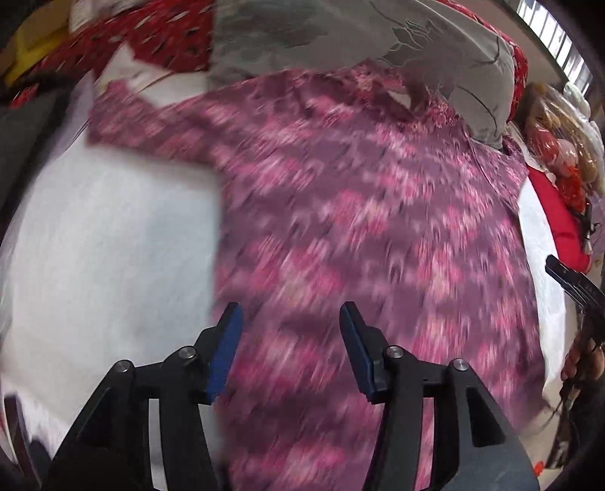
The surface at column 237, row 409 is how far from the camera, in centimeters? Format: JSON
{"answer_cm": 13.7}

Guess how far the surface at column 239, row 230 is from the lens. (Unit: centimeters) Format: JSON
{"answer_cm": 18.1}

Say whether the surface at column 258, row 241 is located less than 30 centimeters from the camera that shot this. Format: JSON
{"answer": true}

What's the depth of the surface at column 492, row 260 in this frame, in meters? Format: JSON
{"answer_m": 0.222}

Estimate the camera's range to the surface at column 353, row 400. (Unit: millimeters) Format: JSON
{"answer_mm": 153}

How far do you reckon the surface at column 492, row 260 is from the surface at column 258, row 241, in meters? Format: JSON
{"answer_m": 0.288}

